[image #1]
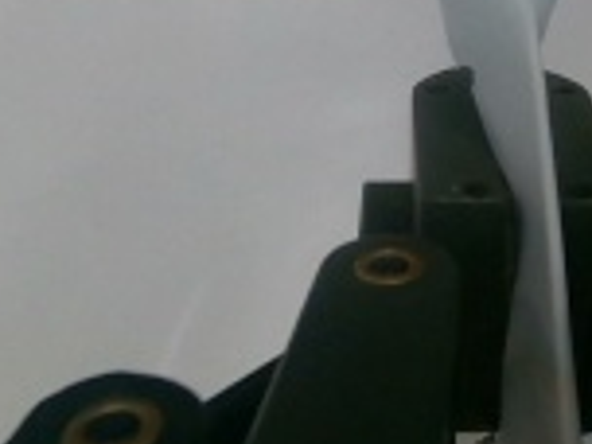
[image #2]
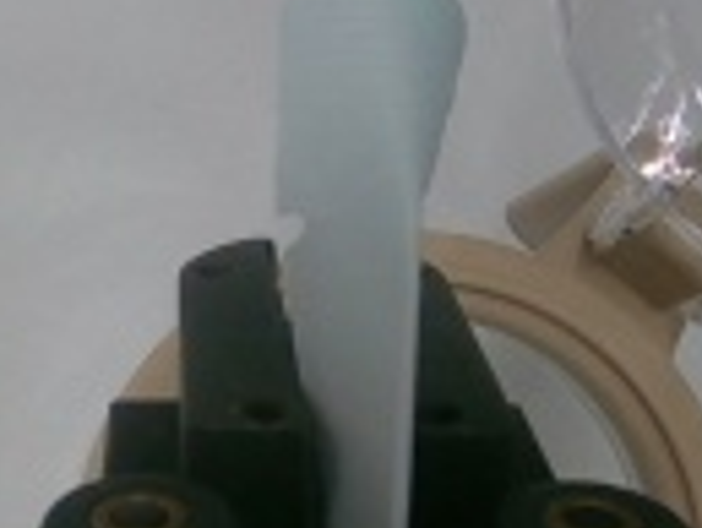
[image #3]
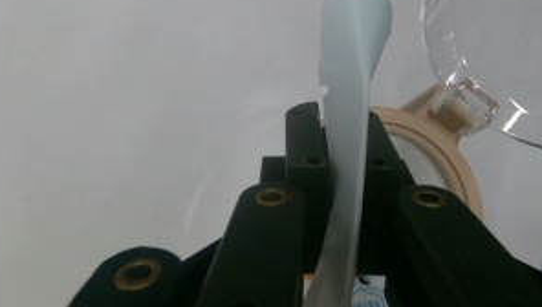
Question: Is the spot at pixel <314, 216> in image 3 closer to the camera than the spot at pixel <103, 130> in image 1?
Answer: yes

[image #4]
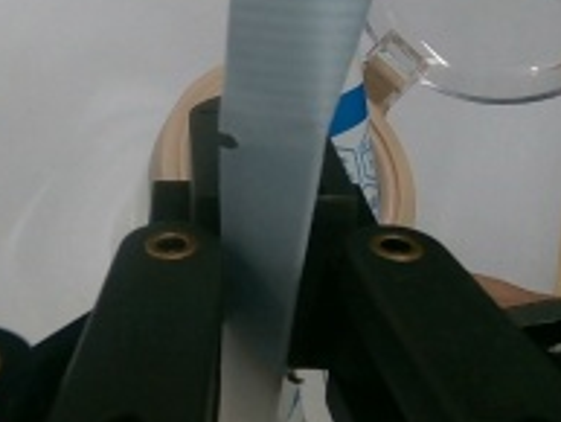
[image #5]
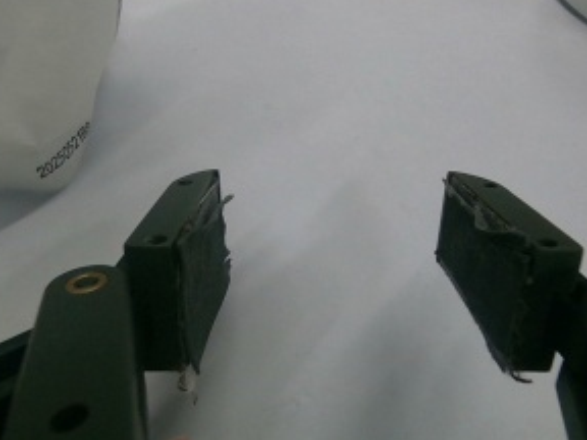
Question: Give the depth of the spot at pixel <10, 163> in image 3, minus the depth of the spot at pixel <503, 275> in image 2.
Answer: 8.2 cm

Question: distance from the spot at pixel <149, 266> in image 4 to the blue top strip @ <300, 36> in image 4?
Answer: 3.3 cm

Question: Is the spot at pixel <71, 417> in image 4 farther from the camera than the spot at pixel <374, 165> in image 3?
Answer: no

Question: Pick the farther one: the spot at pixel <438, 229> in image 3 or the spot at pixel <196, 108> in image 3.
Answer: the spot at pixel <196, 108> in image 3

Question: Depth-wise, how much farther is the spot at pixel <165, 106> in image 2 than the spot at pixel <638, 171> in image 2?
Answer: 10.3 cm

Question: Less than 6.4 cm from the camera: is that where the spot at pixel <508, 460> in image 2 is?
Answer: no

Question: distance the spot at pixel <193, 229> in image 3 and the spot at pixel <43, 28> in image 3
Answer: 14.7 cm

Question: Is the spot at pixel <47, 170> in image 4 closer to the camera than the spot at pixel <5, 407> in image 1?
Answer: no

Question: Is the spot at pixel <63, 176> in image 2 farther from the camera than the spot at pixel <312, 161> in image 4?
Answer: yes

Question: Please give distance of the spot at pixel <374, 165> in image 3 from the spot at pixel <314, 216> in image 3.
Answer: 1.8 cm

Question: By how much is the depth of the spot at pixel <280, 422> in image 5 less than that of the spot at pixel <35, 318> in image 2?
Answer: 11.7 cm

